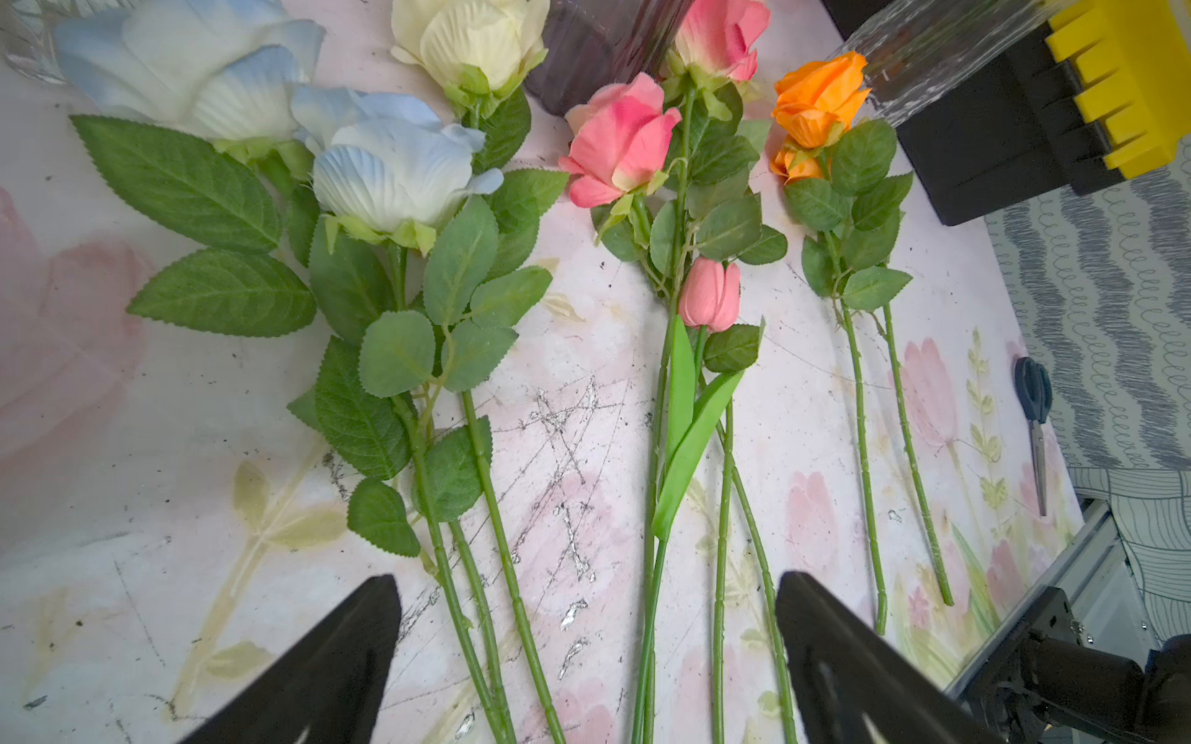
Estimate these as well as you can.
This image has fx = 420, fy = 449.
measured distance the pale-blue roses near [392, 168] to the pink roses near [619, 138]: 12.9 centimeters.
